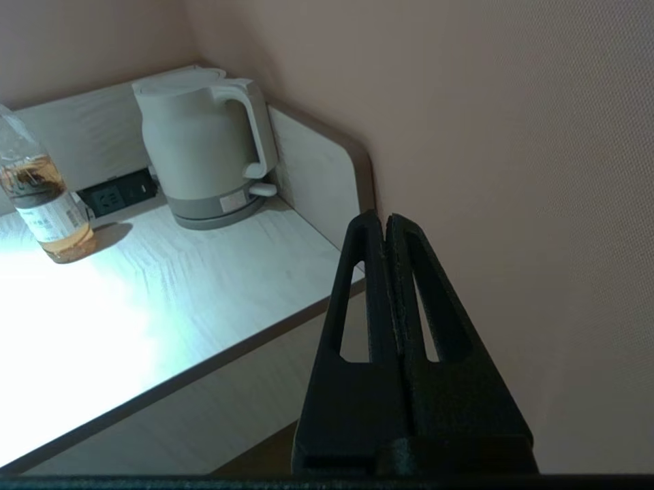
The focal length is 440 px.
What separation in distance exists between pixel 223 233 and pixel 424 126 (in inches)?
13.99

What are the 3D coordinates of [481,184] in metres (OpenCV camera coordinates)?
(0.113, -0.044, 0.315)

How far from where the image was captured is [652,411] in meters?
0.267

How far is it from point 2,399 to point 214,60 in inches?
21.65

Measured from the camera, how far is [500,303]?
1.168ft

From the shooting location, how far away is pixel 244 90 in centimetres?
52.1

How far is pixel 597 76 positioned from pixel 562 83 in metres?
0.020

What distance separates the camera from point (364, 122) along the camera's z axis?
41.7 centimetres

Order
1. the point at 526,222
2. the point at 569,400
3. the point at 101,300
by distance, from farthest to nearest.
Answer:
the point at 101,300 → the point at 569,400 → the point at 526,222

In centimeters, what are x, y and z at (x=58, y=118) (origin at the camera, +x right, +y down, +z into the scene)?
(-43.1, -20.5, 73.1)

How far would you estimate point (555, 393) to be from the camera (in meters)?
0.343

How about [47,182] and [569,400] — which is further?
[47,182]

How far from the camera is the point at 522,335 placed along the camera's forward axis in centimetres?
34.7

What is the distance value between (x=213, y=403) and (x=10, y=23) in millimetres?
628

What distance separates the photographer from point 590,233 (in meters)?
0.252

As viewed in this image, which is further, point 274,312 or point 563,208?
point 274,312

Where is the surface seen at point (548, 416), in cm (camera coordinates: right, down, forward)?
(19.1, 14.8, 36.6)

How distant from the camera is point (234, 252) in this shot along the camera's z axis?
574mm

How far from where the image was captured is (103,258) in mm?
606

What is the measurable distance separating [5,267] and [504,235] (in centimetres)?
65.2

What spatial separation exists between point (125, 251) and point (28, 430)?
0.858 feet

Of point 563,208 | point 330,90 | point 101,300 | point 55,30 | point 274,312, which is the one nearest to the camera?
point 563,208

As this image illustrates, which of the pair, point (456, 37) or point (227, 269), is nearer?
point (456, 37)
